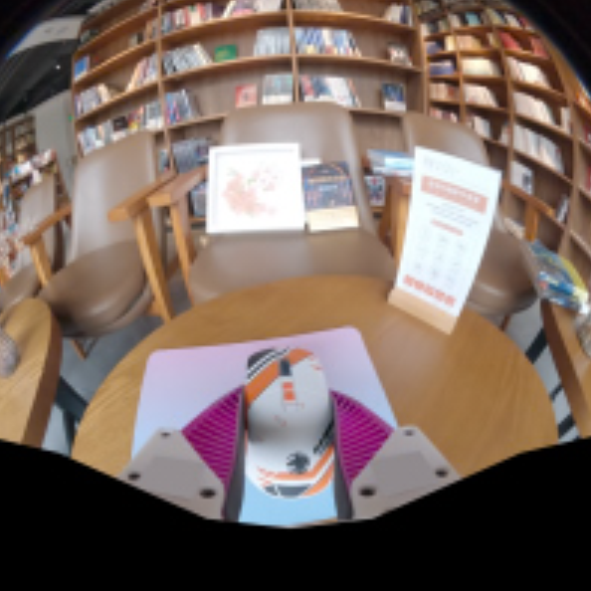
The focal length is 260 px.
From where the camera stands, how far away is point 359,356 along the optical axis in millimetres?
284

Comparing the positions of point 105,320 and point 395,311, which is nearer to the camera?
point 395,311

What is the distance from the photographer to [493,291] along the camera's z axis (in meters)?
0.513

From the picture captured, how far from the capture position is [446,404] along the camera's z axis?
0.744 ft

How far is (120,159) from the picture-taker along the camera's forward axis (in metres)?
0.698

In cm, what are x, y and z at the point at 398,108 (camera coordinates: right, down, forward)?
(71.5, -127.0, 133.6)

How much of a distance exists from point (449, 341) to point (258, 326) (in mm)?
249

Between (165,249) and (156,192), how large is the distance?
0.272 m

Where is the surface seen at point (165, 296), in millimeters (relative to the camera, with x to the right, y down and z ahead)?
(-380, 5, 702)

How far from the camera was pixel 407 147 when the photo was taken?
71.6 centimetres

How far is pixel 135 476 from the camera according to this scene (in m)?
0.061

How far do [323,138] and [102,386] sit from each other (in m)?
0.861

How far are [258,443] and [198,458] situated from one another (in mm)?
50

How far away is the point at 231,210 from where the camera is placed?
73.7 cm

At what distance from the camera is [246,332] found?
321mm

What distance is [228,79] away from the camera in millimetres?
1307

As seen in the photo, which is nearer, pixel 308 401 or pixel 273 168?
pixel 308 401

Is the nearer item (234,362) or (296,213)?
(234,362)

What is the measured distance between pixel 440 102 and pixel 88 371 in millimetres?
4043

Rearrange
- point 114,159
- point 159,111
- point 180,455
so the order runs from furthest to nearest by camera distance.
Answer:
1. point 159,111
2. point 114,159
3. point 180,455

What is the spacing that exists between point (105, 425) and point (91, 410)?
3.6 cm

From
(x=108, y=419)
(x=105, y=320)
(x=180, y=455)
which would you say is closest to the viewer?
(x=180, y=455)

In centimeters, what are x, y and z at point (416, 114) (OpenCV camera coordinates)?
(44.4, -65.1, 69.7)
